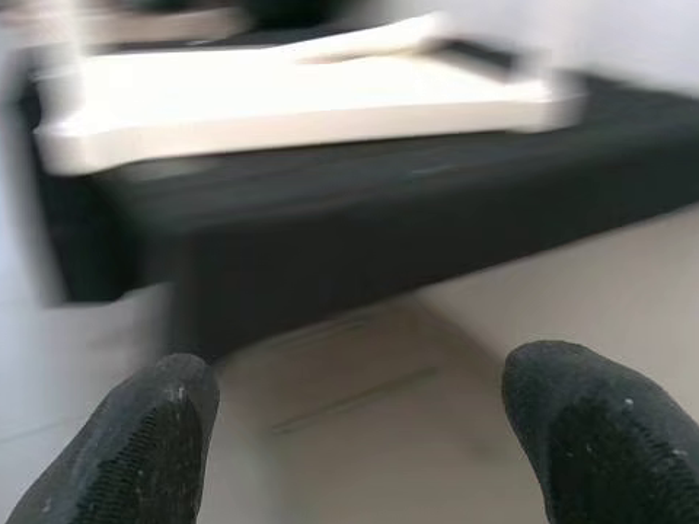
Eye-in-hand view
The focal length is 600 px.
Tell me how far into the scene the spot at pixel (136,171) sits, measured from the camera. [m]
Approx. 0.497 meters
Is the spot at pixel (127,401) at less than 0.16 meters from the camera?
Yep
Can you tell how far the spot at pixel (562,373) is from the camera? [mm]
Approx. 87 millimeters
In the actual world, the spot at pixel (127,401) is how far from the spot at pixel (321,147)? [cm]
Approx. 52.2 centimeters
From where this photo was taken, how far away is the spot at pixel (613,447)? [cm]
Approx. 7.1 centimeters
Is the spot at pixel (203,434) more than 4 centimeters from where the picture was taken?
Yep
